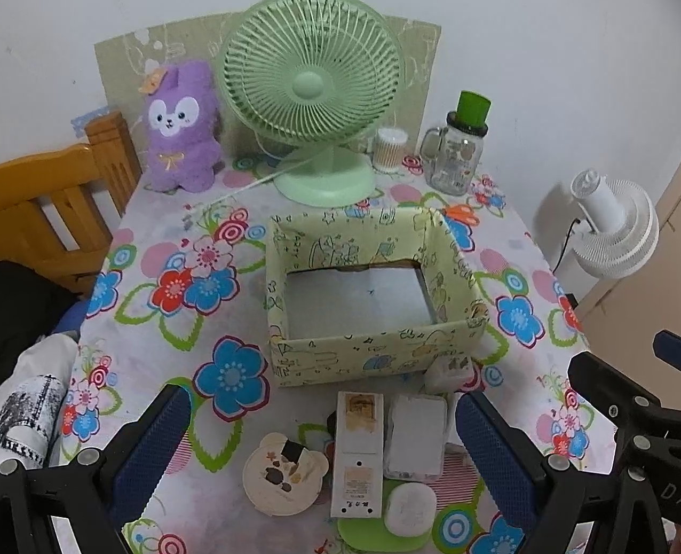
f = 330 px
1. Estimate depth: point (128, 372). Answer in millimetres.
about 312 mm
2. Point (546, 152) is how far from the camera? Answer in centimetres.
about 68.5 cm
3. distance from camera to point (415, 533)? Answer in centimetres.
about 22.0 cm
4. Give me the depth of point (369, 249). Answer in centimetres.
about 39.8 cm
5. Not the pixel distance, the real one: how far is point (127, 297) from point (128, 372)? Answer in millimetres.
about 113 mm
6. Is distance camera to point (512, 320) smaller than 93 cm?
yep
